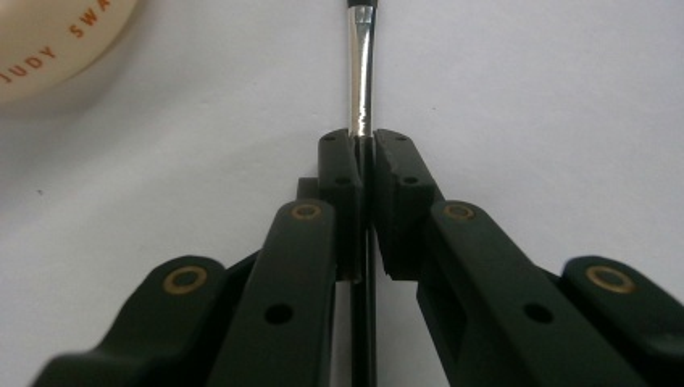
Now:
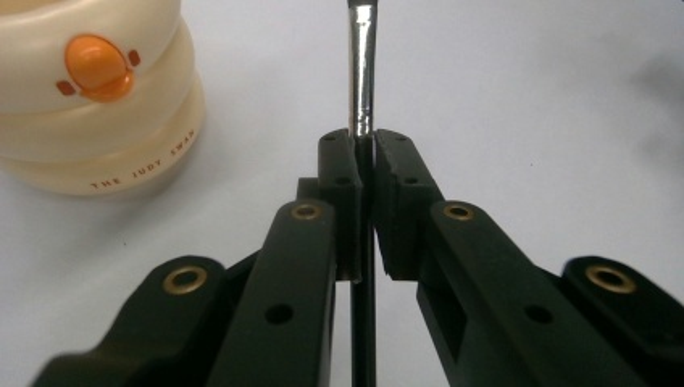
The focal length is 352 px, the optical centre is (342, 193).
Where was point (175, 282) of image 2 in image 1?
on the gripper
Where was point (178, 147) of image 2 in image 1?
[85, 19]
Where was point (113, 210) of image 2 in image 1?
[17, 132]
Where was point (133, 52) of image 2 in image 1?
out of view
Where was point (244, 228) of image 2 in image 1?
[229, 175]
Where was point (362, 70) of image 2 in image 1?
moved
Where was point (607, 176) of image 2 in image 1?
out of view
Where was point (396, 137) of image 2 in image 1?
on the gripper
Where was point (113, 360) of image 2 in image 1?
on the gripper
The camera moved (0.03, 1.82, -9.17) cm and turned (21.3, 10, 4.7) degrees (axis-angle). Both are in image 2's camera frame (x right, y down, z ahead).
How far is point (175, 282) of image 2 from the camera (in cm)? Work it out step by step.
Match in image 1: it moves with the camera, so can't triangulate
Estimated depth ≈ 6.4 cm
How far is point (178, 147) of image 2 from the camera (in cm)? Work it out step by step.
Match in image 1: (85, 19)
Lens distortion: small
With the camera's turn undone = (85, 19) rotated by (-21.3, -10, -4.7) degrees = (1, 172)
Parallax in x = 1 - 178 = -177 px
Pixels from centre = 1 - 342 = -341 px
Depth = (focal length · move right - pixels from centre · move ahead) / parallax = (352 · 0.03 - (-341) · (-9.17)) / (-177) = (10.56 - 3126.97) / (-177) = -3116.41 / (-177) = 17.6 cm
